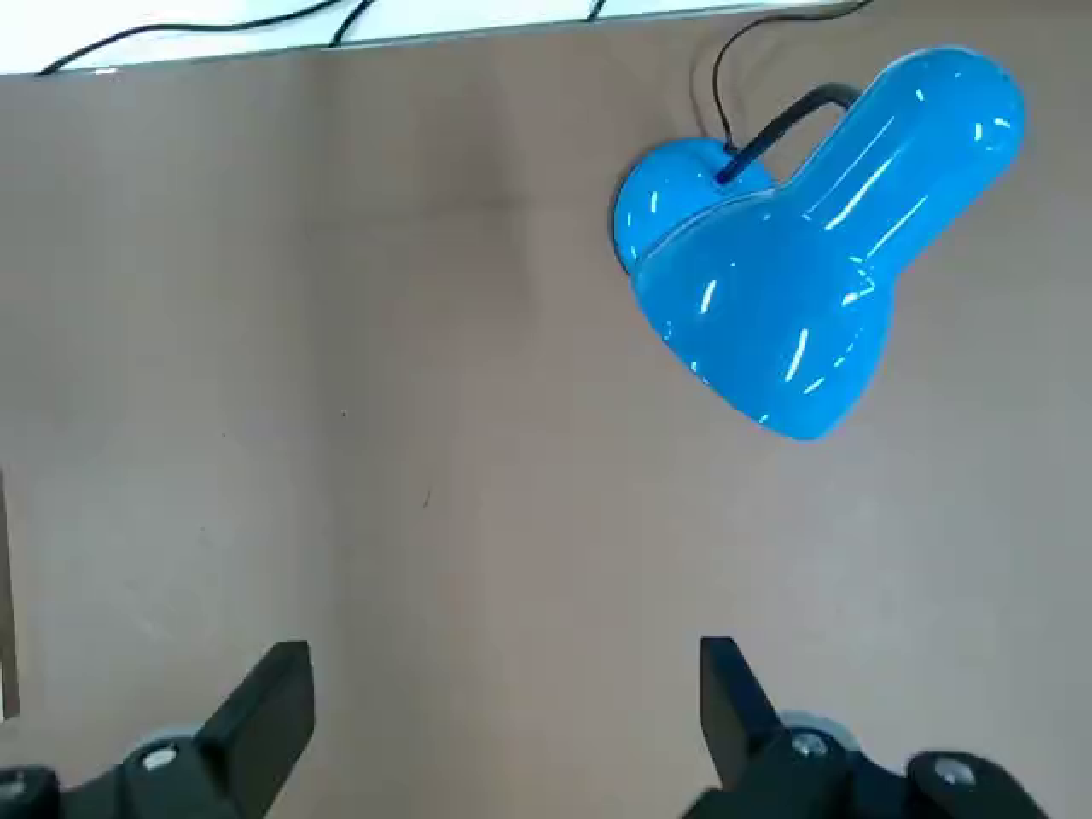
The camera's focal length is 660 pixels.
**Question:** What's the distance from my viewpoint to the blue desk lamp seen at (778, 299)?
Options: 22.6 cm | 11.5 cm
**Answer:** 22.6 cm

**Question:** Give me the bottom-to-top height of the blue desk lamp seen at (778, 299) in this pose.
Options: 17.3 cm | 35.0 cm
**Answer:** 35.0 cm

